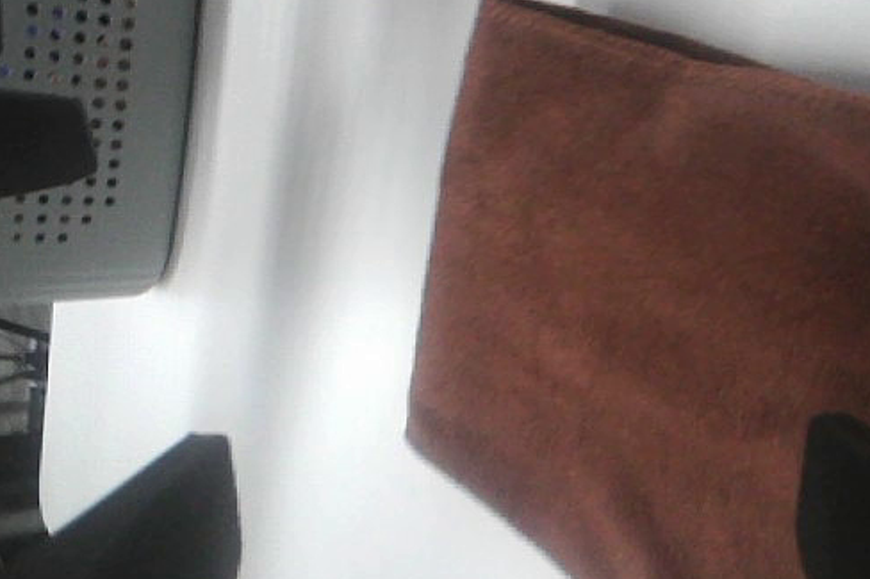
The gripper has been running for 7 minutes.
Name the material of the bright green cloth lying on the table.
The cloth is reddish-brown, not green; it looks like soft fabric.
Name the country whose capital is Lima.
Peru
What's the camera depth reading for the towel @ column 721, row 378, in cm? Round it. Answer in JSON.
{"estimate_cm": 16}
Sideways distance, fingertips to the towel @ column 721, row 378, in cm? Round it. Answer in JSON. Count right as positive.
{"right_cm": 4}
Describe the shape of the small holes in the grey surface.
Round
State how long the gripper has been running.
The gripper has been running for 7 minutes.
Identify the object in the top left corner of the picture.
A grey item with perforated holes
